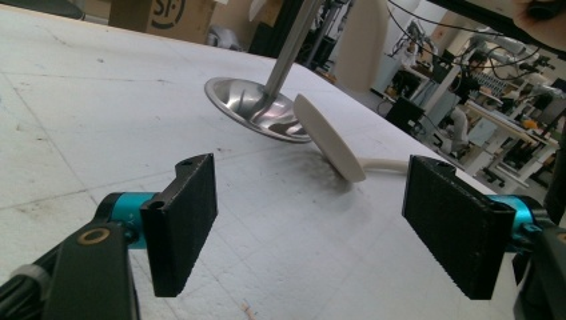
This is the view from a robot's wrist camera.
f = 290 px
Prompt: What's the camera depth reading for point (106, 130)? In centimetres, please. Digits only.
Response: 20.0

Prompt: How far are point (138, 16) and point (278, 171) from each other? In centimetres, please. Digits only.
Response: 167.3

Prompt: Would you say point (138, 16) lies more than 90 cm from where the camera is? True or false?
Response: true

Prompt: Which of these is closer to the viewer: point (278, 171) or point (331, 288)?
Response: point (331, 288)

